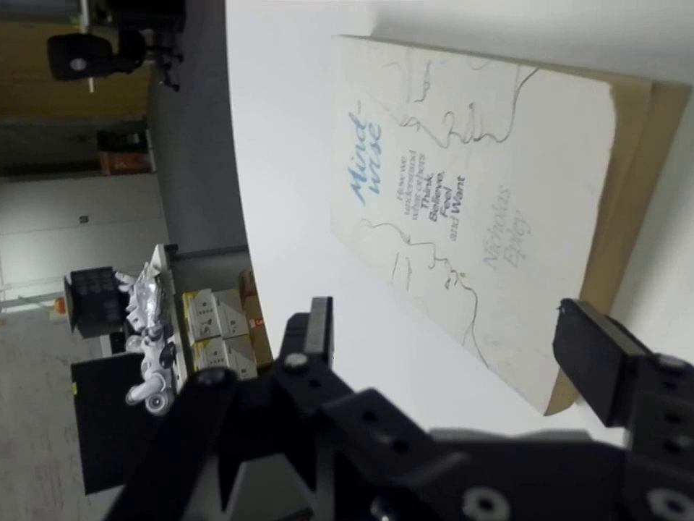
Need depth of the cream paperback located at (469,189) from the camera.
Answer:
26 cm
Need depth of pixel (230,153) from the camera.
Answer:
349 cm
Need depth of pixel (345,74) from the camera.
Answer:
34 cm
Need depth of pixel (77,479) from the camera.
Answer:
246 cm
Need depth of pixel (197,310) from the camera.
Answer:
182 cm
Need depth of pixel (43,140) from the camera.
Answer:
611 cm
